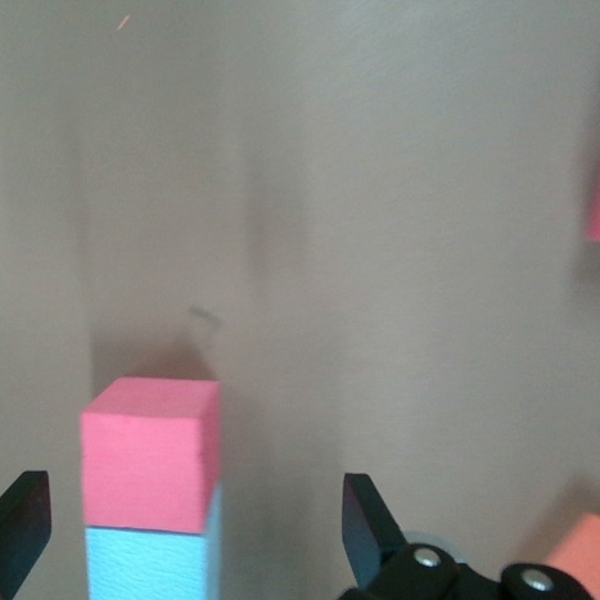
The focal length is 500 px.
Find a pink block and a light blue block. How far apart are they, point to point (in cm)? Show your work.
Pink block: pixel (150, 433), depth ≈ 22.7 cm
Light blue block: pixel (141, 572), depth ≈ 23.7 cm
Gap across the image ≈ 6.9 cm
Depth gap = 23.7 - 22.7 = 1.0 cm
Distance = sqrt(gap across the image^2 + depth gap^2) = sqrt(6.9^2 + 1.0^2) = 7.0 cm
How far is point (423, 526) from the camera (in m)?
0.285
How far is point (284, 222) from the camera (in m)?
0.268
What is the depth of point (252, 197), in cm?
26.8
